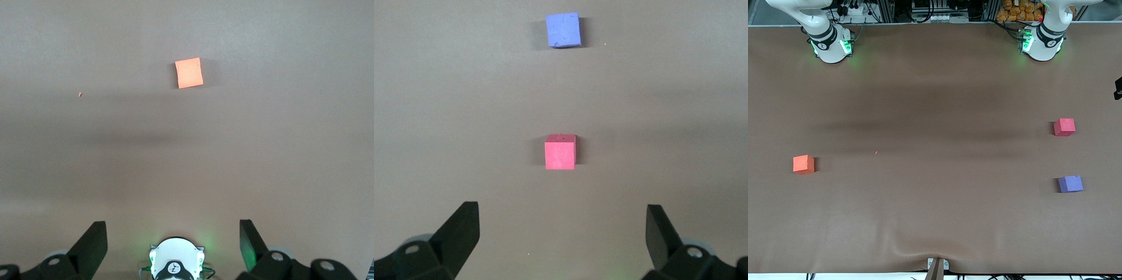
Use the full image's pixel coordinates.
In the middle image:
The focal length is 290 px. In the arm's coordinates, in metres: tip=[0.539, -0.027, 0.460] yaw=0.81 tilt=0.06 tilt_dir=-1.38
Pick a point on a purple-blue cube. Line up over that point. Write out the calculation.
Purple-blue cube: pixel (563, 29)
Where the gripper would land: (583, 111)
Offset right in the image ≈ -0.035 m
Offset up in the image ≈ 0.167 m
Image right, in the arm's axes = (cos(yaw), sin(yaw)) = (cos(0.81), sin(0.81)) = (0.689, 0.724)
Image up, in the arm's axes = (-sin(yaw), cos(yaw)) = (-0.724, 0.689)
Move = offset right × image right + offset up × image up = -0.035 × (0.689, 0.724) + 0.167 × (-0.724, 0.689) = (-0.145, 0.090) m
Goal = tip + move = (0.539, -0.027) + (-0.145, 0.090) = (0.394, 0.063) m
Length of the move = √((-0.145)² + 0.090²) = 0.171 m
Already lined up (within 0.02 m)? 0.171 ≥ 0.02, so no
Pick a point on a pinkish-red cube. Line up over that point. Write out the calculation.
Pinkish-red cube: pixel (561, 153)
Where the gripper would land: (583, 111)
Offset right in the image ≈ -0.047 m
Offset up in the image ≈ -0.078 m
Image right, in the arm's axes = (cos(yaw), sin(yaw)) = (cos(0.81), sin(0.81)) = (0.689, 0.724)
Image up, in the arm's axes = (-sin(yaw), cos(yaw)) = (-0.724, 0.689)
Move = offset right × image right + offset up × image up = -0.047 × (0.689, 0.724) + (-0.078) × (-0.724, 0.689) = (0.024, -0.088) m
Goal = tip + move = (0.539, -0.027) + (0.024, -0.088) = (0.563, -0.115) m
Length of the move = √(0.024² + (-0.088)²) = 0.091 m
Already lined up (within 0.02 m)? 0.091 ≥ 0.02, so no
